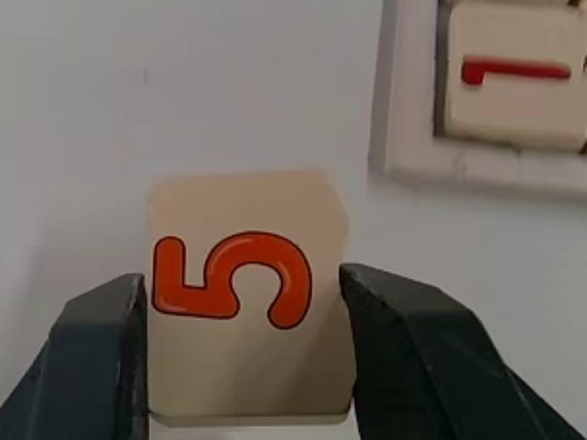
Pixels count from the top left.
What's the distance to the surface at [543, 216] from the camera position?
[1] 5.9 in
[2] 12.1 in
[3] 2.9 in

[1] 5.9 in

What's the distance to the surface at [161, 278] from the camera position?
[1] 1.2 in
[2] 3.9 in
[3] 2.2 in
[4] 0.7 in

[2] 3.9 in

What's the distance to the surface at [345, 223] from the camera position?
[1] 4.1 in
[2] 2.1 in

[1] 4.1 in

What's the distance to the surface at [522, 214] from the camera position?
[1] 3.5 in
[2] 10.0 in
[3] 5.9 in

[3] 5.9 in

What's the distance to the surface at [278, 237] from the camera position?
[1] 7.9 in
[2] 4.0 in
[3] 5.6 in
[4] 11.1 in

[2] 4.0 in

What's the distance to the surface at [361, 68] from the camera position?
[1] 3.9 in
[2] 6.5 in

[2] 6.5 in

